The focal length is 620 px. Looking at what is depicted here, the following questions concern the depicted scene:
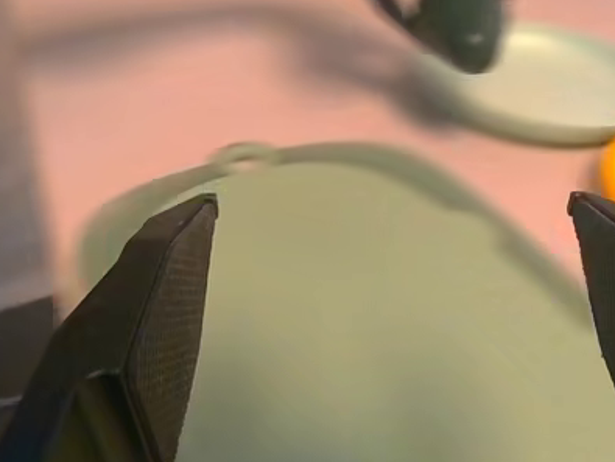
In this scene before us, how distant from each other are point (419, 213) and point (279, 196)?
2.83 inches

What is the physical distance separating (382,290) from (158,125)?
0.178m

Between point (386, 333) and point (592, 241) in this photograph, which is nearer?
point (592, 241)

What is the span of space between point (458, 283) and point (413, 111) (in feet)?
0.528

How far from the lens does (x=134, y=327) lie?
0.087 m

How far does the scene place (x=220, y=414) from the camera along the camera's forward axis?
0.718 ft

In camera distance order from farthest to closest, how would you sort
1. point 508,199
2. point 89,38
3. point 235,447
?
1. point 89,38
2. point 508,199
3. point 235,447

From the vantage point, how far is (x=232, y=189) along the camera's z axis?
317mm

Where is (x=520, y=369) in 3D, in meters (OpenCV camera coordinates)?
(0.083, 0.053, 0.237)

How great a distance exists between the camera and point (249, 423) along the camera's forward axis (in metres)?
0.216

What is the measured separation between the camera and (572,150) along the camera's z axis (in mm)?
369

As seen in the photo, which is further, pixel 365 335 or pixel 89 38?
pixel 89 38

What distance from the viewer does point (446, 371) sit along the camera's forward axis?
23.6 centimetres

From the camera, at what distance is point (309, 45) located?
1.552ft

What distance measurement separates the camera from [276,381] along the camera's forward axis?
23.0cm

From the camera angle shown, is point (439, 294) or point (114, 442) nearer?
point (114, 442)

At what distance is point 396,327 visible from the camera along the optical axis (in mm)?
252

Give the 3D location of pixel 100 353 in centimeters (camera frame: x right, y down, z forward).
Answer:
(-2.7, 1.6, 8.4)

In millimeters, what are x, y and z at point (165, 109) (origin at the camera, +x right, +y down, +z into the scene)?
(-87, -76, 380)

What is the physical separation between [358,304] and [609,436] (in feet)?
0.344

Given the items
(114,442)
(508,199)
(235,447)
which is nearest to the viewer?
(114,442)

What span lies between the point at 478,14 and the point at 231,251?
0.635 feet

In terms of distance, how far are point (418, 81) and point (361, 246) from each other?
190 millimetres
